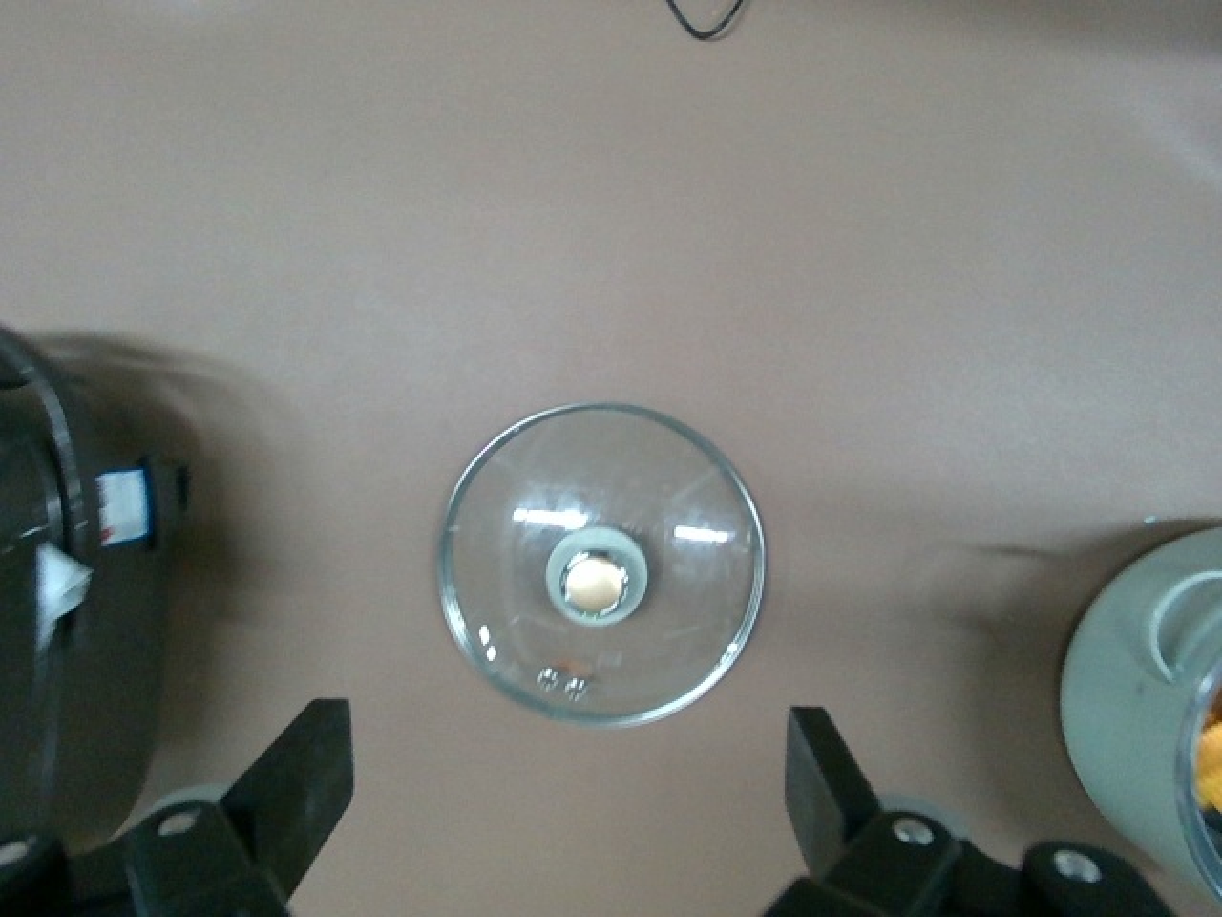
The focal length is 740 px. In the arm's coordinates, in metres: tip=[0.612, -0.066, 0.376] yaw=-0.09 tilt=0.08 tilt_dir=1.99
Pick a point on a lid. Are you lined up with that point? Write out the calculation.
Lid: at (604, 535)
Where the gripper would land: (622, 547)
Error right in the picture ≈ -0.013 m
Error up in the picture ≈ 0.008 m
Picture right, in the arm's axes = (cos(yaw), sin(yaw)) = (cos(-0.09), sin(-0.09)) = (0.996, -0.090)
Picture up, in the arm's axes = (-sin(yaw), cos(yaw)) = (0.090, 0.996)
Move = error right × picture right + error up × picture up = -0.013 × (0.996, -0.090) + 0.008 × (0.090, 0.996) = (-0.012, 0.009) m
Target = tip + move = (0.612, -0.066) + (-0.012, 0.009) = (0.600, -0.057) m
Distance to move = √((-0.012)² + 0.009²) = 0.015 m
Lined up (within 0.02 m)? 0.015 < 0.02, so yes
